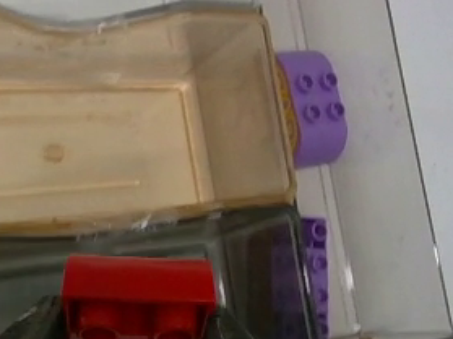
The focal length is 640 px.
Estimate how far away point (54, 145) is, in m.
0.29
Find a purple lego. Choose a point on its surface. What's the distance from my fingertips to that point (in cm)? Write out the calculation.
Where the fingertips would meet: pixel (134, 320), depth ~ 14.9 cm
Purple lego: pixel (310, 90), depth ~ 32.3 cm
Ahead = object depth - fingertip depth = 32.3 - 14.9 = 17.4 cm
Right of the fingertips ~ 8.2 cm
Down from the fingertips ~ -9.8 cm
Total distance = sqrt(ahead**2 + right**2 + down**2) = sqrt(17.4**2 + 8.2**2 + (-9.8)**2) = 21.6 cm
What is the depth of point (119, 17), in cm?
25.6
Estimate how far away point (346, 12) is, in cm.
34.2
